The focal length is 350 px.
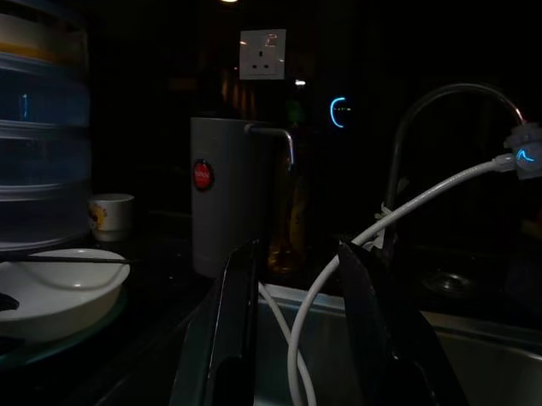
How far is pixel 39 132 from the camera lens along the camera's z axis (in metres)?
0.534

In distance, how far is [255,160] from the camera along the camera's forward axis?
47.4 centimetres

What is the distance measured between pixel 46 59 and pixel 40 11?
0.243ft

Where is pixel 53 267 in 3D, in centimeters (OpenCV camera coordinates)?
(-26.1, 7.8, 41.1)

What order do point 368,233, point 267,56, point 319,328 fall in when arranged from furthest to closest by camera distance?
point 267,56 → point 319,328 → point 368,233

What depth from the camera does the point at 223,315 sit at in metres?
0.075

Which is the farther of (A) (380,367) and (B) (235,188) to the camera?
(B) (235,188)

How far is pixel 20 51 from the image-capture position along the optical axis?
0.512 meters

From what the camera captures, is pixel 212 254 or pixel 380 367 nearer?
pixel 380 367

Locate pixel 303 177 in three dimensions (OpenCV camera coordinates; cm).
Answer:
(5.0, -3.9, 52.1)

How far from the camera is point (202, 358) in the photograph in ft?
0.218

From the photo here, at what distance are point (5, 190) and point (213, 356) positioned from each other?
59.8cm

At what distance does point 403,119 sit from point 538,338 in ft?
1.041

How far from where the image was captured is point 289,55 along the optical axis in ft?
1.806

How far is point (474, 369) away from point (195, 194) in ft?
1.397

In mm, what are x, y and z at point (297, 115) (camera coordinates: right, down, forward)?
(41, -131, 517)

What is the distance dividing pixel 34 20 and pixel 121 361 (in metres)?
0.534

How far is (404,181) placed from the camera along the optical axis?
524mm

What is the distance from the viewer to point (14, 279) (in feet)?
1.268

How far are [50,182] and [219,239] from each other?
12.60 inches

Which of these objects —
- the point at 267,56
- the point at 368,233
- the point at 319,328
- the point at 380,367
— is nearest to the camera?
the point at 380,367

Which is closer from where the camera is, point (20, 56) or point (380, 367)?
point (380, 367)

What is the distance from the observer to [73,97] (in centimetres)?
59.3
